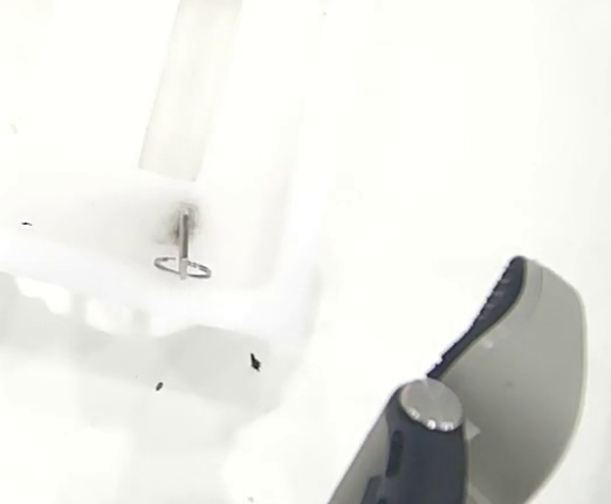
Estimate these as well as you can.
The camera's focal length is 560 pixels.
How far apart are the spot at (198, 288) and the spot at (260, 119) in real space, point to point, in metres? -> roughly 0.071m
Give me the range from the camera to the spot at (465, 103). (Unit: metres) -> It's about 0.287m away.
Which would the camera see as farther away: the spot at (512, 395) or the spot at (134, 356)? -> The spot at (134, 356), it's more distant.
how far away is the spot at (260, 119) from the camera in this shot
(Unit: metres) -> I'd say 0.224m.
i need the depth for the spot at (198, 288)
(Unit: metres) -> 0.209m or so.
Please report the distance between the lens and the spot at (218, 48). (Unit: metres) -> Roughly 0.223m.
